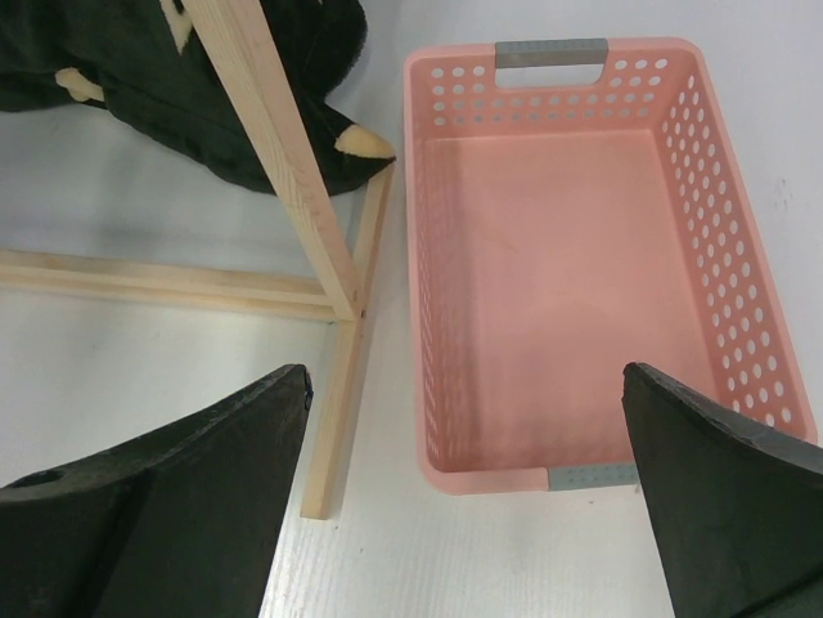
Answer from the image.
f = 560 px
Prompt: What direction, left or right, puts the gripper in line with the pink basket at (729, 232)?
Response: right

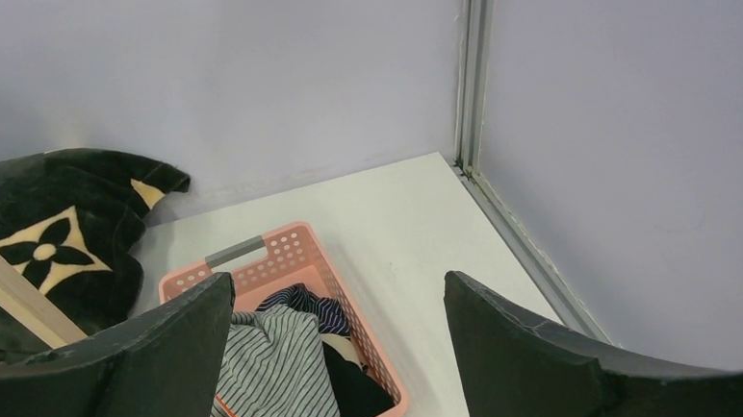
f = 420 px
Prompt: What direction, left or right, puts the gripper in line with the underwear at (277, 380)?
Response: left

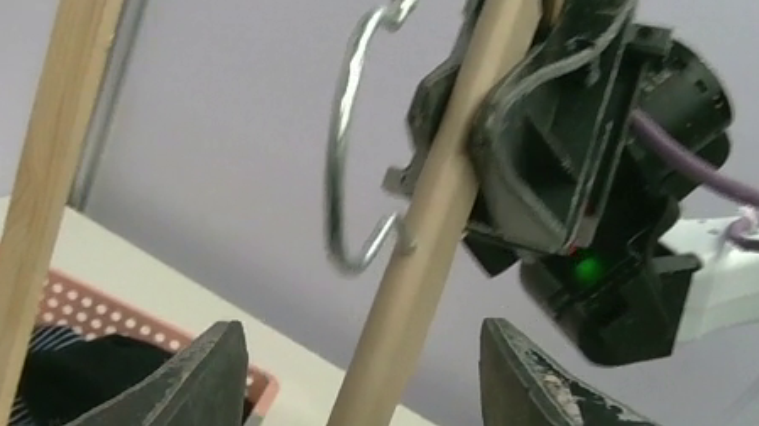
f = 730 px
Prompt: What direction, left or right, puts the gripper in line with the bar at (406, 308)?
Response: right

